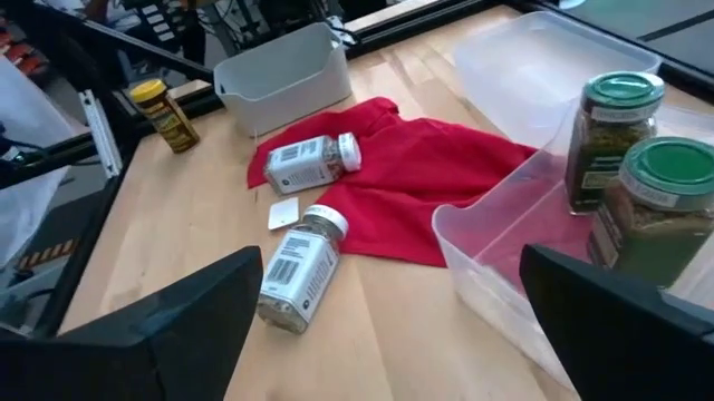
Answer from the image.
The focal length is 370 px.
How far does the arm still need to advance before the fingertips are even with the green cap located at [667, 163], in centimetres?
about 8.8 centimetres
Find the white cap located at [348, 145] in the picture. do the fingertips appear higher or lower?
lower
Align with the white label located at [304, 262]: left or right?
left
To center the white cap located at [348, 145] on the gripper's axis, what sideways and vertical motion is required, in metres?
0.021 metres to the left; 0.027 metres down
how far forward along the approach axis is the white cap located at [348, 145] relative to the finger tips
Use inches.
about 11.7 inches
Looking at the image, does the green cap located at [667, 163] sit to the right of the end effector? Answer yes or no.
yes
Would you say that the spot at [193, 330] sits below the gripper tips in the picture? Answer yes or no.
yes
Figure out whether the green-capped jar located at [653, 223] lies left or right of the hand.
right
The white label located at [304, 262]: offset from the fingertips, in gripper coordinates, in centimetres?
5.5 centimetres to the left; 9.7 centimetres down; 16.7 centimetres forward
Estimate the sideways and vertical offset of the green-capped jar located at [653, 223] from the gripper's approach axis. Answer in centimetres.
14.9 centimetres to the right; 2.4 centimetres down
